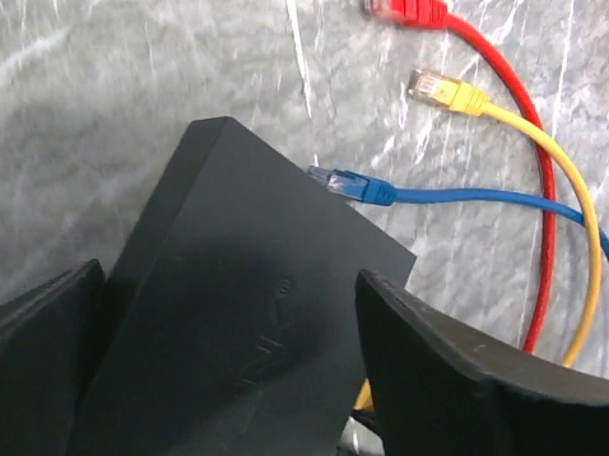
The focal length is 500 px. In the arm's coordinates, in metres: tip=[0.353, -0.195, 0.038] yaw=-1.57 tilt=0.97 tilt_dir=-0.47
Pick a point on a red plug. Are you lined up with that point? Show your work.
Red plug: pixel (418, 9)
Where the gripper would land if it went straight down: (228, 279)
Error right in the image: about 0.098 m
Error up in the image: about 0.103 m
Image right, in the arm's axes = (cos(yaw), sin(yaw)) = (cos(-1.57), sin(-1.57)) = (0.001, -1.000)
Image up, in the arm's axes = (-sin(yaw), cos(yaw)) = (1.000, 0.001)
Move = error right * image right + error up * image up = 0.098 * (0.001, -1.000) + 0.103 * (1.000, 0.001) = (0.103, -0.098) m
Goal = tip + move = (0.353, -0.195) + (0.103, -0.098) = (0.456, -0.293) m
Distance to move = sqrt(0.103^2 + (-0.098)^2) = 0.142 m
Lined up (within 0.02 m)? 0.142 >= 0.02, so no
